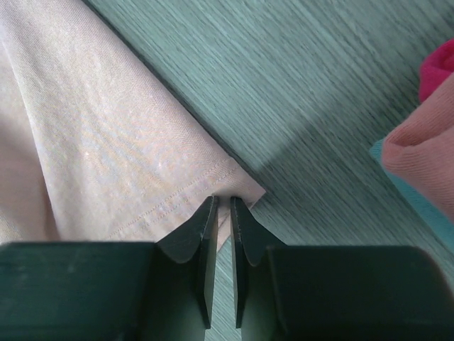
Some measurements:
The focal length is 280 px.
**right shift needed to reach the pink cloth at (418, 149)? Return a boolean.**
True

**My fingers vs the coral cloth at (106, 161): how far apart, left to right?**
Left: 6.9 cm.

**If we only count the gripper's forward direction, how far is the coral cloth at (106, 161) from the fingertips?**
2.7 cm.

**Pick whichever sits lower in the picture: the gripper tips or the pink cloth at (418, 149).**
The gripper tips.

